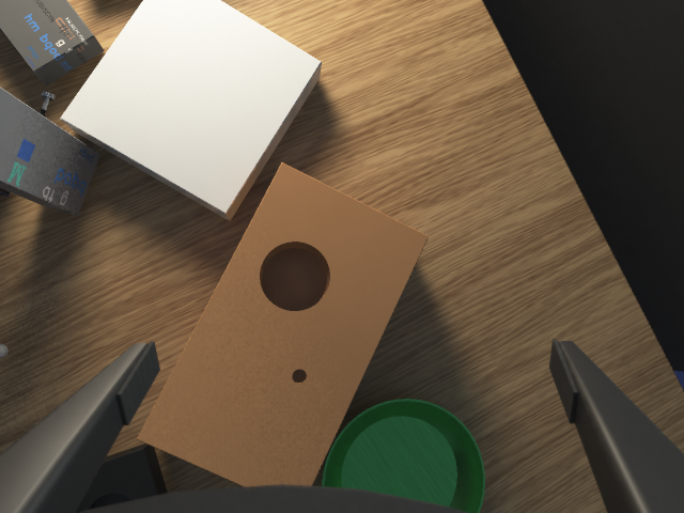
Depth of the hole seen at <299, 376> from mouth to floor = 0.8 cm
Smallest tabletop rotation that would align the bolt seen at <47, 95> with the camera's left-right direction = 76°
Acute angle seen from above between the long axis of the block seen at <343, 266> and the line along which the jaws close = 64°
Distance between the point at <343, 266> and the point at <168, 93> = 19.1 cm
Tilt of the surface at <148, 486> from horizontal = 1°
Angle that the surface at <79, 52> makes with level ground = 90°
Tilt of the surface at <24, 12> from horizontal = 0°
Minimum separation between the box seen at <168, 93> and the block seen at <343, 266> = 2.0 cm
